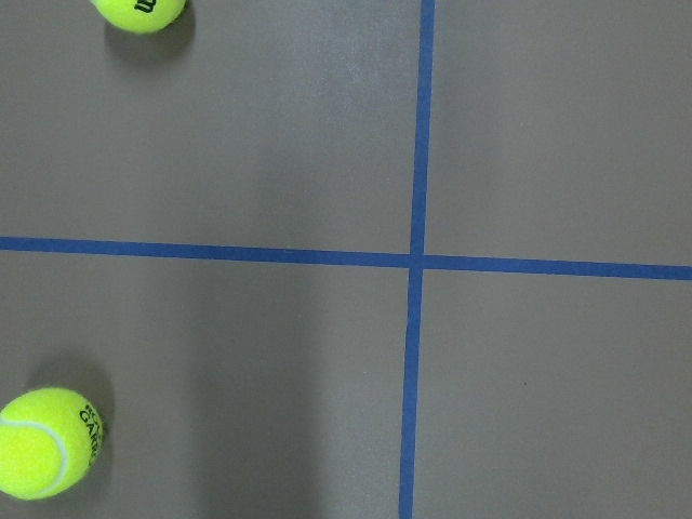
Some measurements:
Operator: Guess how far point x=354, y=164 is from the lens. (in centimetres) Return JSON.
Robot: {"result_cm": 37.1}
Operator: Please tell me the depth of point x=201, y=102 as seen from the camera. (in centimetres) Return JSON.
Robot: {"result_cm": 37.4}
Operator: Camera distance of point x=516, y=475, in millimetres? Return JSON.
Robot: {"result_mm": 362}
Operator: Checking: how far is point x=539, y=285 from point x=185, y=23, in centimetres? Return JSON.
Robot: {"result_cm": 33.0}
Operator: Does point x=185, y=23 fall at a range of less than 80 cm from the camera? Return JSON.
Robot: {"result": true}
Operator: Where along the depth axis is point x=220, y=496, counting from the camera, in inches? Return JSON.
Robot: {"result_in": 14.3}
